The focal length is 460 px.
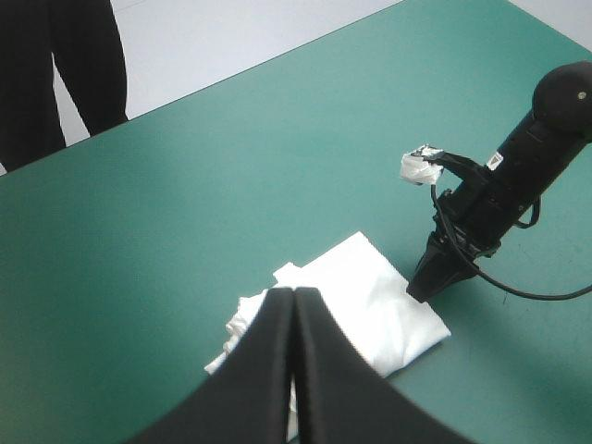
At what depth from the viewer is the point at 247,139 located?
26.68 inches

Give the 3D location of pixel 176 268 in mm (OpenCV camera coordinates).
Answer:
(-141, 85, 559)

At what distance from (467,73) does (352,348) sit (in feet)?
2.439

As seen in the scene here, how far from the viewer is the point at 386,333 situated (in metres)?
0.495

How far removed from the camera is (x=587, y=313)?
1.666ft

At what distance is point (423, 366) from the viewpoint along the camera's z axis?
0.482 meters

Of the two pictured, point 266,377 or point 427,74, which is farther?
point 427,74

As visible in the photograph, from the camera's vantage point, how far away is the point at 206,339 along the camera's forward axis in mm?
507

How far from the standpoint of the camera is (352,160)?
64.6 centimetres

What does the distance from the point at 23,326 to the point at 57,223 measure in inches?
5.45

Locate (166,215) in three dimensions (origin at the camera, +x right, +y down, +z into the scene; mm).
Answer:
(-165, 21, 605)

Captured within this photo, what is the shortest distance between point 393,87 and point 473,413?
47.7cm

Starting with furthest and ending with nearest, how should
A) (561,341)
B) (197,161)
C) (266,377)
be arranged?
(197,161) > (561,341) > (266,377)

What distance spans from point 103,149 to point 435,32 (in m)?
0.583

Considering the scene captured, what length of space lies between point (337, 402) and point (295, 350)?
0.030 m

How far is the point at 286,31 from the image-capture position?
1881 mm

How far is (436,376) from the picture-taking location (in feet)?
1.560

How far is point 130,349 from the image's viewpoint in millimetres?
504

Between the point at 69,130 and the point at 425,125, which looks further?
the point at 69,130

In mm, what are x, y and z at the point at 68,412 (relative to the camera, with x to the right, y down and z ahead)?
(-227, 217, 470)

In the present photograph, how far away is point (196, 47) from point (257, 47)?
24.5 centimetres

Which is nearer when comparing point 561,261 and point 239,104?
point 561,261

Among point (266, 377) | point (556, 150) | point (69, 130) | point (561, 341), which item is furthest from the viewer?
point (69, 130)
